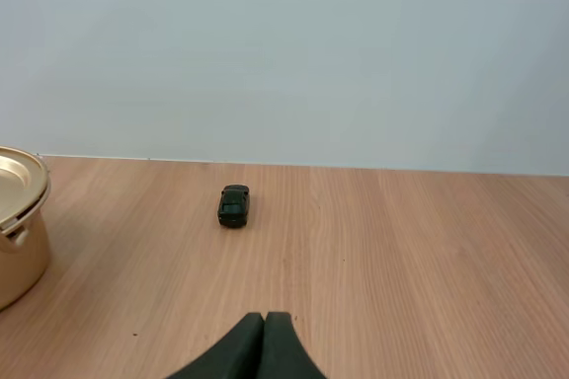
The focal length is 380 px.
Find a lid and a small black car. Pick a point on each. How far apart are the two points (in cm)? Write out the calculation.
Lid: pixel (19, 174), depth ≈ 30.4 cm
Small black car: pixel (234, 196), depth ≈ 37.9 cm
Difference across the image ≈ 15.9 cm
Depth difference = 37.9 - 30.4 = 7.5 cm
Distance = √(difference across the image² + depth difference²) = √(15.9² + 7.5²) = 17.6 cm
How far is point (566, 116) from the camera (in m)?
0.46
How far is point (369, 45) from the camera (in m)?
0.41
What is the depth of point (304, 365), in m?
0.08
